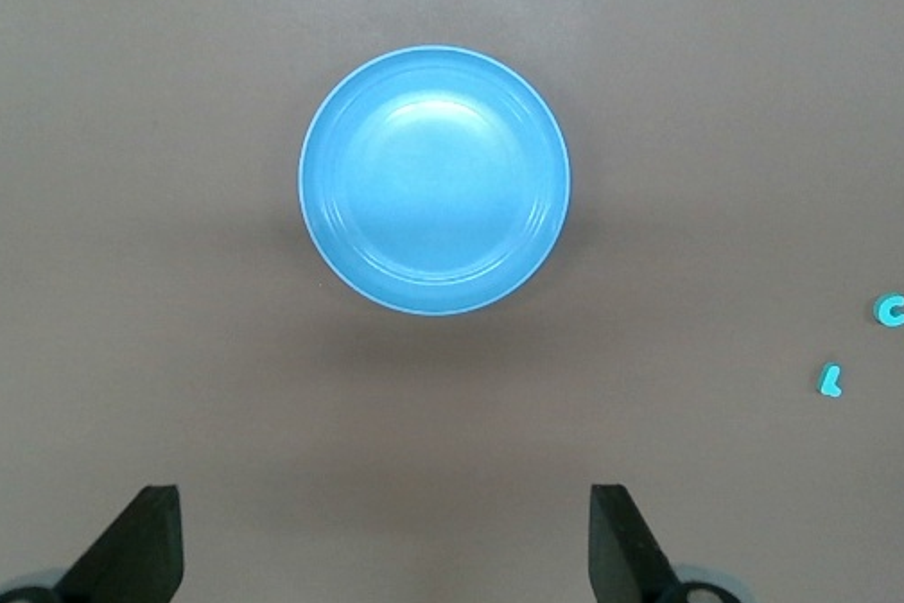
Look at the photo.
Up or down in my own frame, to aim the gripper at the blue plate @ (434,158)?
Up
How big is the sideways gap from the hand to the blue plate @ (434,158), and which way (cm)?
Right 1.3 centimetres
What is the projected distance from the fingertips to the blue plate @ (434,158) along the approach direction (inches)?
14.4 inches
